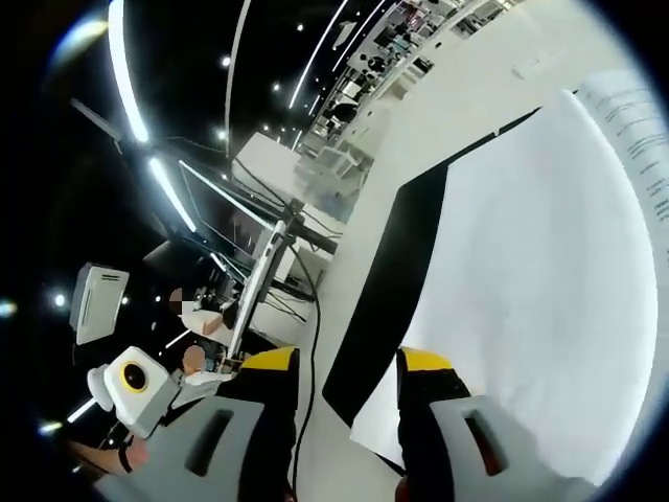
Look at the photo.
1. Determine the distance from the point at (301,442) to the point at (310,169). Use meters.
3.691 m
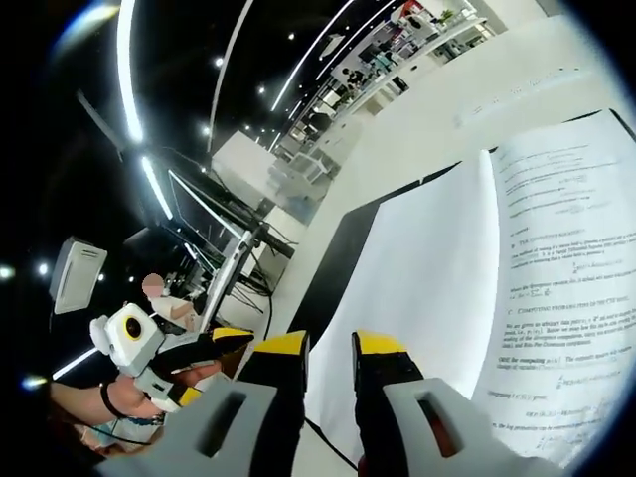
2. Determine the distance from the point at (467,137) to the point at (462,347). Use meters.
0.258 m
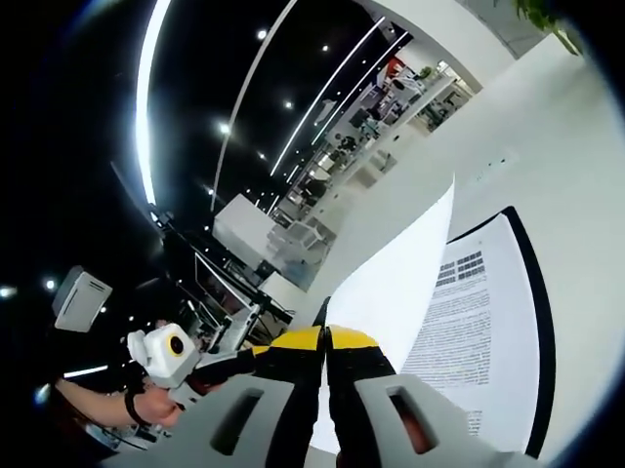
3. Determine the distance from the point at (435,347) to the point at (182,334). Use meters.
0.297 m
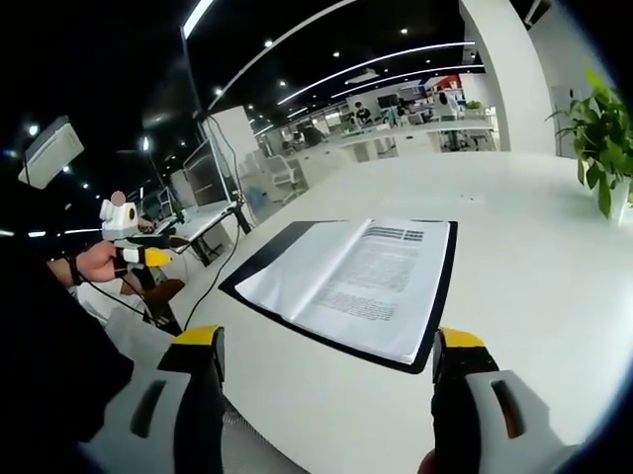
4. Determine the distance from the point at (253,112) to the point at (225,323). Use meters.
5.289 m
